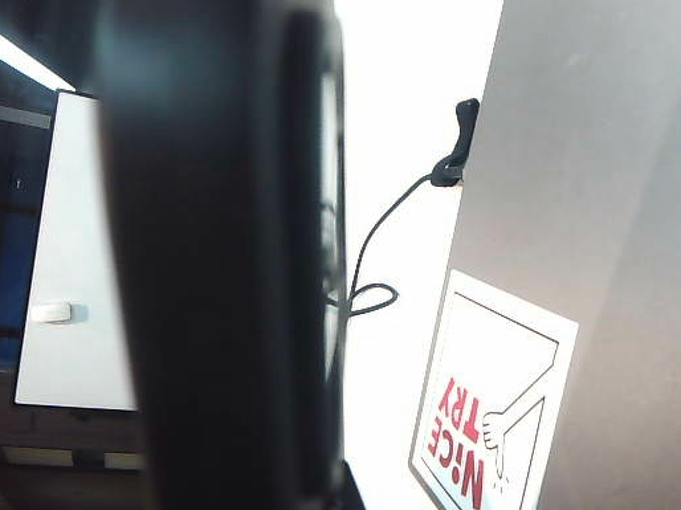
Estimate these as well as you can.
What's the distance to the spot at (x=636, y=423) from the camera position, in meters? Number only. 0.153
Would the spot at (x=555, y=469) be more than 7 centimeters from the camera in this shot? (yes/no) yes
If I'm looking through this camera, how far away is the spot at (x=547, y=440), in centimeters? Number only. 18.6
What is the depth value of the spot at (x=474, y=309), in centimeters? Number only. 24.2
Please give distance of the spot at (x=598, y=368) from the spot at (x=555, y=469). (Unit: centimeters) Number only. 3.5
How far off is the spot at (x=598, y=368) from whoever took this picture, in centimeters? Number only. 16.9
